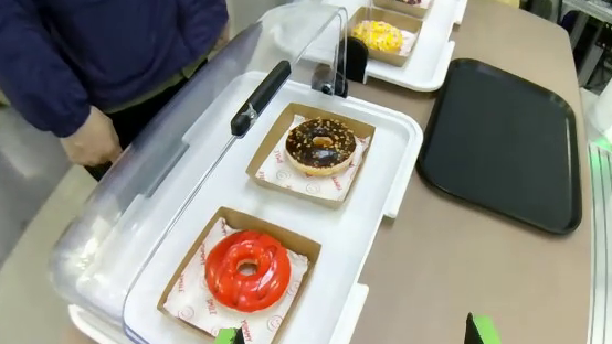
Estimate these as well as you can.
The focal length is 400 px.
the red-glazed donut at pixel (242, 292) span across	89 millimetres.
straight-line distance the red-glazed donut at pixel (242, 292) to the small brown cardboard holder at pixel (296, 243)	85 millimetres.
